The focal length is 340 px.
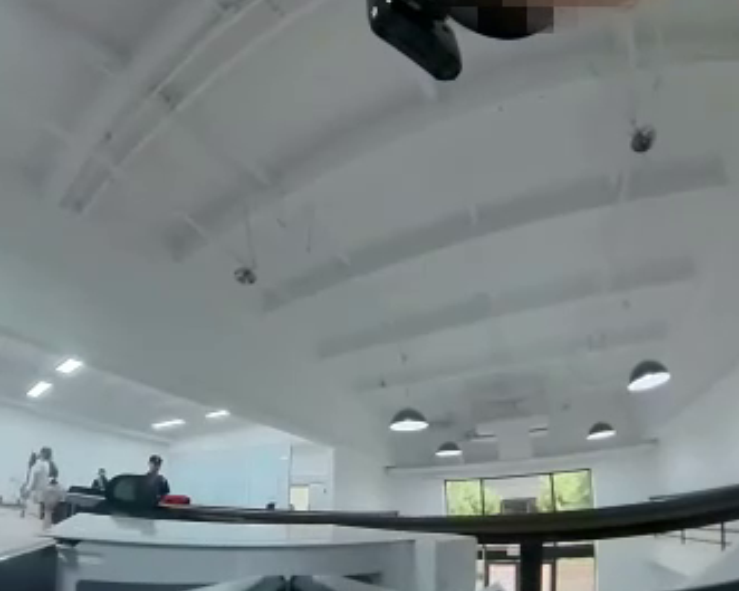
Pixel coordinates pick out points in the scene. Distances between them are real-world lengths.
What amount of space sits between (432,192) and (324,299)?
194.5 centimetres

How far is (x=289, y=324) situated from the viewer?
16.198ft

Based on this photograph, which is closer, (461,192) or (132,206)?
(132,206)

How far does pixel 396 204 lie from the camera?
3470 mm

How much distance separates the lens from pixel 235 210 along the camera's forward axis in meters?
3.078

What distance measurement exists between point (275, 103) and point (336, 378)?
14.758 ft

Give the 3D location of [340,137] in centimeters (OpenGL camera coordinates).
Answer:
(-18.9, 128.3, -277.8)

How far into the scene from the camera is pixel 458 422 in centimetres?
642.2

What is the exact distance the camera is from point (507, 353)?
560.0 centimetres

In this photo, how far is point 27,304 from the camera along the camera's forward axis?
186.0 centimetres

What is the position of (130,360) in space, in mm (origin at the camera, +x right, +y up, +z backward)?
(-2198, -490, -2590)

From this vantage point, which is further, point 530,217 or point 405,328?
point 405,328

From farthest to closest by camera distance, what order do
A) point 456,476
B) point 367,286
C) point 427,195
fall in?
point 456,476, point 367,286, point 427,195

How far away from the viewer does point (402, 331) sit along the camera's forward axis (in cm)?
504.8

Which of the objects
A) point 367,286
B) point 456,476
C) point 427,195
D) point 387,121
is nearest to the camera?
point 387,121

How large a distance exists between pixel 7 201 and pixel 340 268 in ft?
11.221

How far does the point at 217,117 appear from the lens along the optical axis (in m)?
2.400

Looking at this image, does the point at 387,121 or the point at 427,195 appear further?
the point at 427,195

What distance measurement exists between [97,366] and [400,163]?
319.4 centimetres

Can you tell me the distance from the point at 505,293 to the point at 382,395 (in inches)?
119.03

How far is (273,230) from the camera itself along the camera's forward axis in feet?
11.606

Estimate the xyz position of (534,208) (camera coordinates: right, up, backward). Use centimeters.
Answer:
(167.6, 93.0, -355.6)

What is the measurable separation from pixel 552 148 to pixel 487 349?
133.62 inches
